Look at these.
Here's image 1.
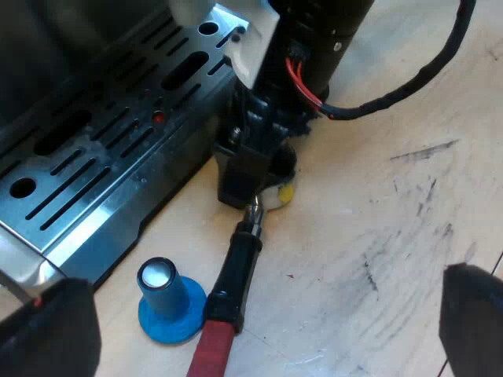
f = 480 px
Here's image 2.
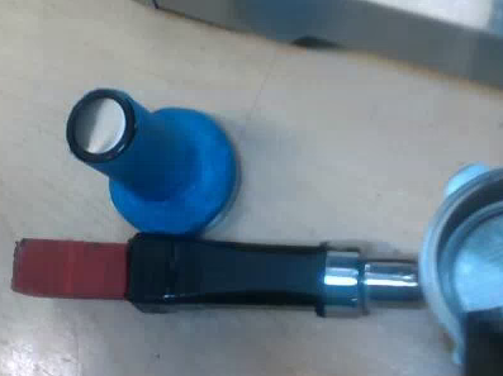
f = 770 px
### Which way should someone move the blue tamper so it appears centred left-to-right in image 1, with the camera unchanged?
right

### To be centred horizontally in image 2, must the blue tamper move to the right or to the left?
right

